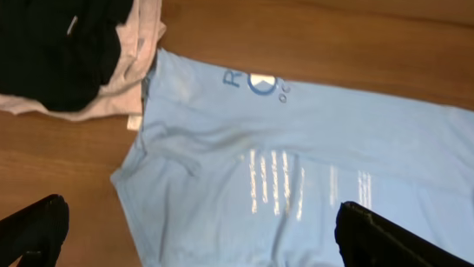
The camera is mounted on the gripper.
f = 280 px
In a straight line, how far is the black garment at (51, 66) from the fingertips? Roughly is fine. 37 cm.
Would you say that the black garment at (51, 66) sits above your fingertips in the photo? Yes.
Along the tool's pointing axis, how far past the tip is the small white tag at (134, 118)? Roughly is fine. 37 cm.
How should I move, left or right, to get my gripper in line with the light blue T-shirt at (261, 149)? Right.
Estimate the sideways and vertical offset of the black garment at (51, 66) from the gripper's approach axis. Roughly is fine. Left: 21 cm, down: 4 cm.
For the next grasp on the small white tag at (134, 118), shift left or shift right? Left.
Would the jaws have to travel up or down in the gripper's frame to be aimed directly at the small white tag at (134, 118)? Down.
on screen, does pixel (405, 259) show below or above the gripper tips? Below.
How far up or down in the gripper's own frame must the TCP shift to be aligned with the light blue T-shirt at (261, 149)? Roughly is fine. Down: 21 cm.
